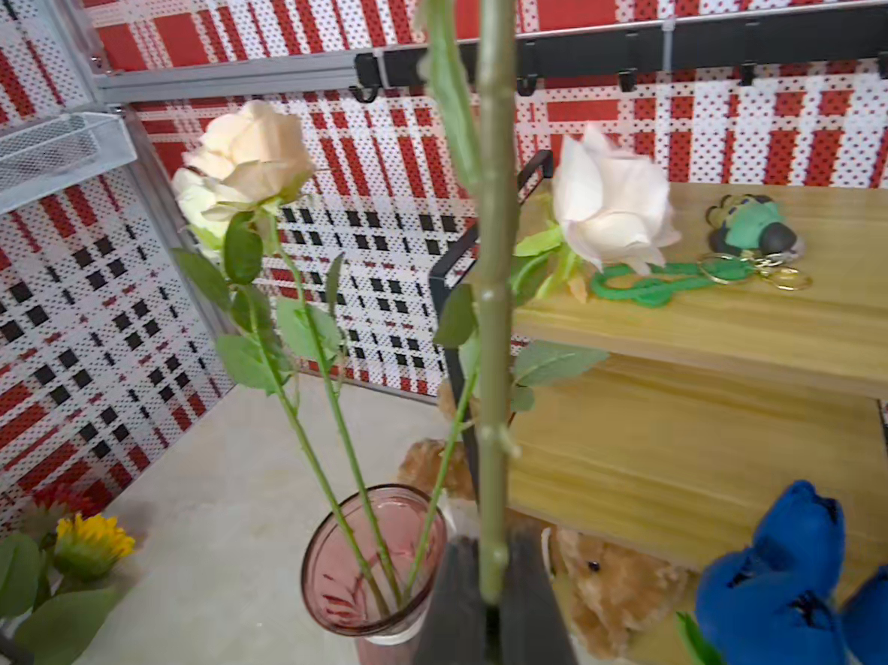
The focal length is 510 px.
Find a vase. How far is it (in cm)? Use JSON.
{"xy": [338, 594], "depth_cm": 34.7}
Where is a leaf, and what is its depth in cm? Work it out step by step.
Pixel: (57, 631)
Opposite edges: (41, 605), (84, 648)
Size in pixels = sqrt((84 - 41)**2 + (648 - 605)**2) = 61 px
Real size ~ 6.1 cm
Depth = focal length * real size / size in pixels = 510 * 6.1 / 61 = 51.0 cm
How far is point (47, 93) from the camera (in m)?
0.629
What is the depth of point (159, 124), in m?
0.697
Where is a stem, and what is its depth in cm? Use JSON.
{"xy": [383, 550], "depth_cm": 37.6}
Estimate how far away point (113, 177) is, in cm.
71.6
